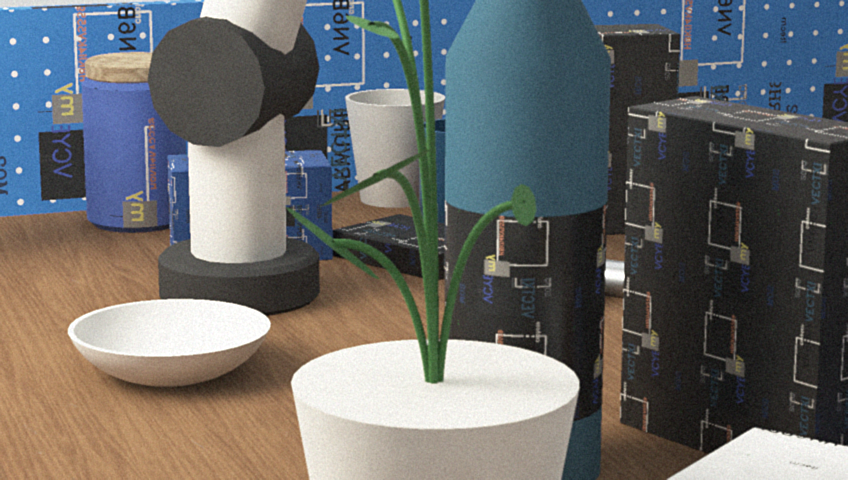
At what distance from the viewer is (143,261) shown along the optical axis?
1557 millimetres

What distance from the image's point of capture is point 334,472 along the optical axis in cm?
85.4

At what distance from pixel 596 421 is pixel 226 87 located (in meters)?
0.42

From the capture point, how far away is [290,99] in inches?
55.50

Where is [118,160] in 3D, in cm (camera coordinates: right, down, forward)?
(-25.2, -6.6, 163.0)

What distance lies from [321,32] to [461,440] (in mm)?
1061

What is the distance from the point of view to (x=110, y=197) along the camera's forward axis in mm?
1640

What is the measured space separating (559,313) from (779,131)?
0.15m

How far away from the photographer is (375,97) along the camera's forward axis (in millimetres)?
1788

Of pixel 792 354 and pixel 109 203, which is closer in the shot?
pixel 792 354

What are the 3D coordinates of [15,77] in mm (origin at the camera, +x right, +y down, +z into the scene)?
(-363, -144, 1757)

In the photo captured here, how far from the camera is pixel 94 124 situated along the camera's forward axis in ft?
5.36

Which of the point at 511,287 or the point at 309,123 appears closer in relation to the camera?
the point at 511,287

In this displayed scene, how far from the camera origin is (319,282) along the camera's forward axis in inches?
57.15

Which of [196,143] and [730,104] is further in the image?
[196,143]

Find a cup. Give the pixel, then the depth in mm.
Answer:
[386, 141], 1722 mm

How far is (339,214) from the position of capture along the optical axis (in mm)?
1718

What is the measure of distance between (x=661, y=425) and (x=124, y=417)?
0.32m
